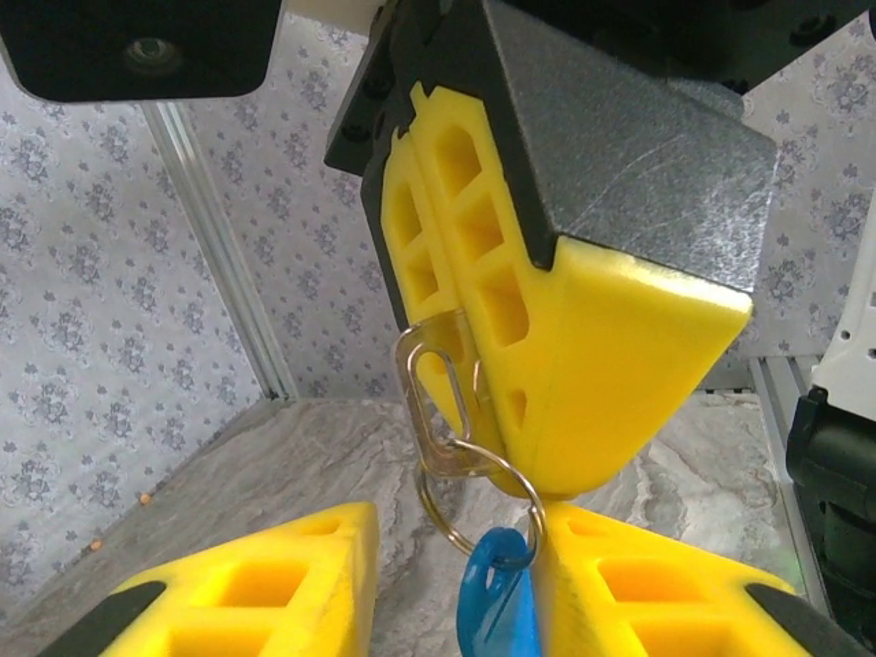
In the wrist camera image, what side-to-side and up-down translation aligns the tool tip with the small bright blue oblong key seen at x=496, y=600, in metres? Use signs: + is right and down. [0.007, 0.003]
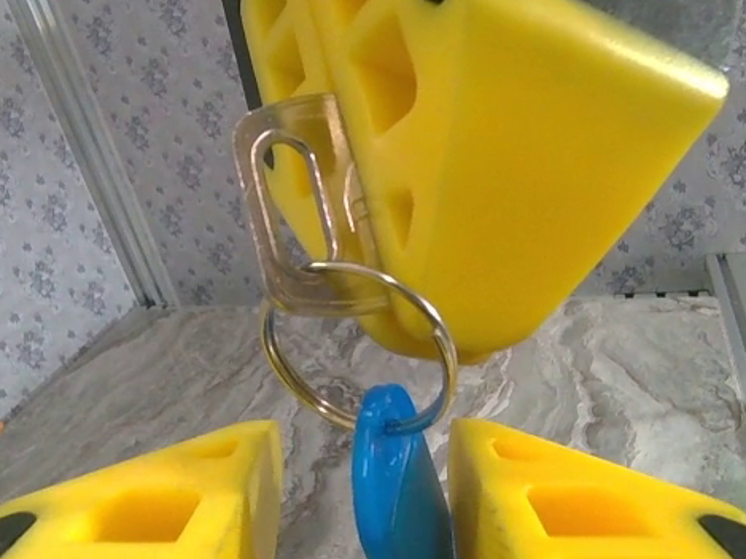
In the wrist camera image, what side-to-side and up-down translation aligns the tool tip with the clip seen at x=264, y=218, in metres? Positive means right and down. [-0.010, -0.044]
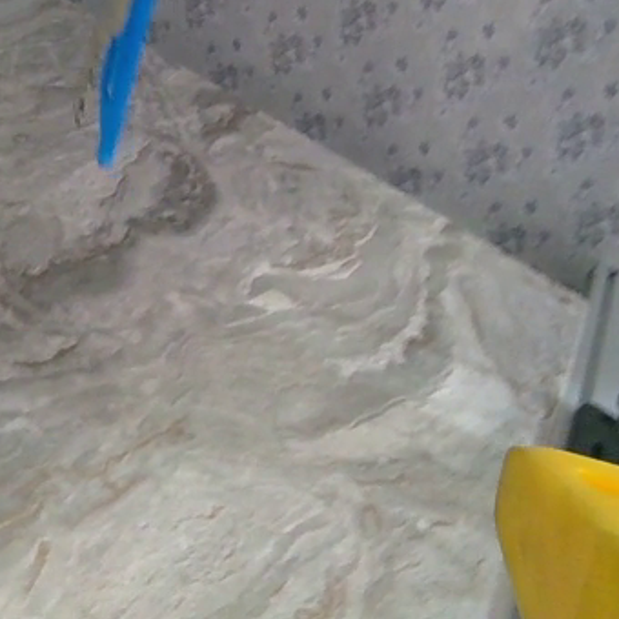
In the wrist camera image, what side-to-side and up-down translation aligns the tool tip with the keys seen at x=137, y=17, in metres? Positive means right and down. [-0.011, -0.056]
